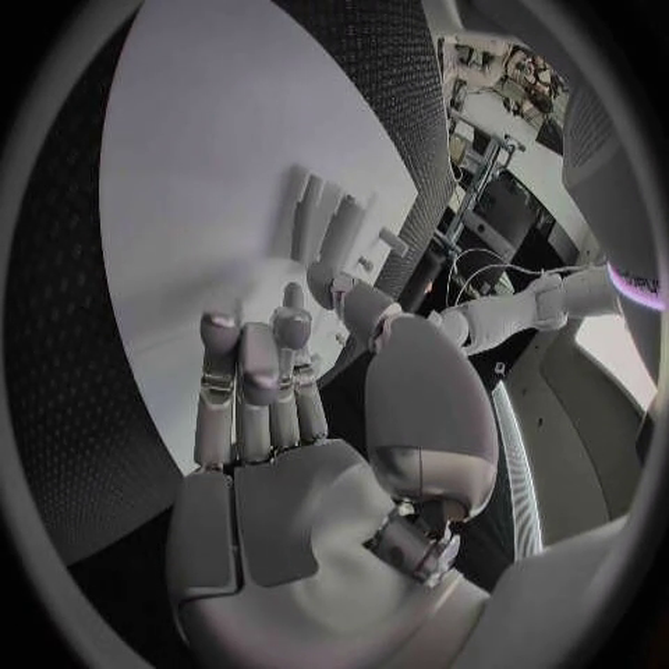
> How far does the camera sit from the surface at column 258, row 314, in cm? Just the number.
16.5
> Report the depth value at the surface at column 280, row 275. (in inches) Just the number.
6.3
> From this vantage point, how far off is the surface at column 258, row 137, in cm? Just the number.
7.8
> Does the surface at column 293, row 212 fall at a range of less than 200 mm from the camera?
yes
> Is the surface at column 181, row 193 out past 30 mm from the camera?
yes
